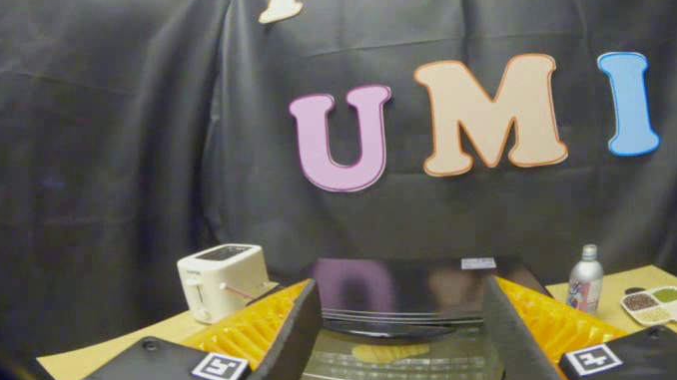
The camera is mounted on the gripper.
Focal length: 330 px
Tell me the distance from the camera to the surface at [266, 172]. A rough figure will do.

97 cm

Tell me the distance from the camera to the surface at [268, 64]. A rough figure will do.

96 cm

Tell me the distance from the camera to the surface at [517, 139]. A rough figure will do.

67 cm

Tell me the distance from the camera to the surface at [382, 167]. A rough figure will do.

82 cm

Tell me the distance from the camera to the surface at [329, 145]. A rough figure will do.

88 cm

